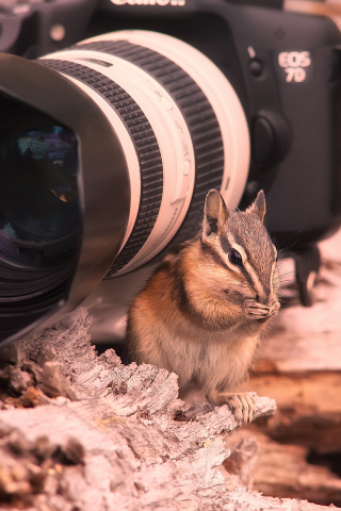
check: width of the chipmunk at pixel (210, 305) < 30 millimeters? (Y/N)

N

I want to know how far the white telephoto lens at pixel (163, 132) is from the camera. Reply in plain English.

About 309 millimeters.

